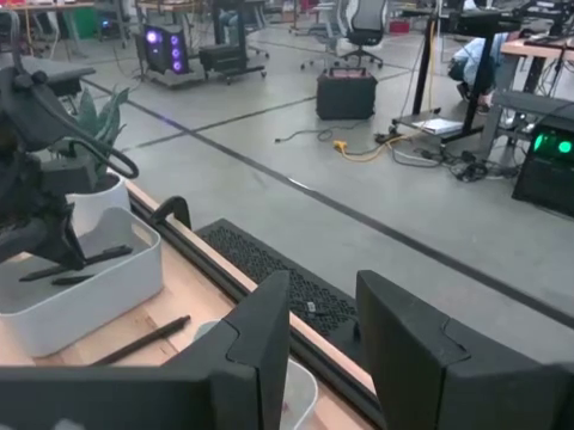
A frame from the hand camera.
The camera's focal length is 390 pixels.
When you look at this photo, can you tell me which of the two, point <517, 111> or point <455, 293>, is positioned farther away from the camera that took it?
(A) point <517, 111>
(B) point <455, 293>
(A)
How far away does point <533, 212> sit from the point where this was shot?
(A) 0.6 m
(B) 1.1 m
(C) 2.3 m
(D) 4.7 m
(C)
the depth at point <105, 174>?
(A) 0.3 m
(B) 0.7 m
(B)
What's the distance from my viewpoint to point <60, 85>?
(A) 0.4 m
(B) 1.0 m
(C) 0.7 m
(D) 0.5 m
(B)
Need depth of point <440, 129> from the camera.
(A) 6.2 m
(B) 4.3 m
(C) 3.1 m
(C)
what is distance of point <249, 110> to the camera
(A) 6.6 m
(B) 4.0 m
(B)
